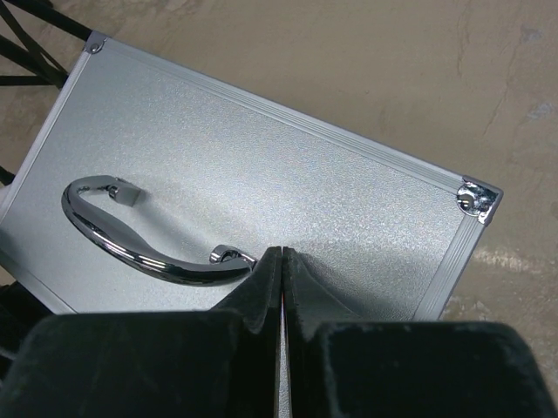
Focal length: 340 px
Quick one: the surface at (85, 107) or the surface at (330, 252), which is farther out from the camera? The surface at (85, 107)
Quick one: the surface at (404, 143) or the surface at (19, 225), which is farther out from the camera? The surface at (404, 143)
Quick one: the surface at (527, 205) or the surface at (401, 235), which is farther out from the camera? The surface at (527, 205)
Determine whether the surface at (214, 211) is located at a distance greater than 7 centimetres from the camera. Yes
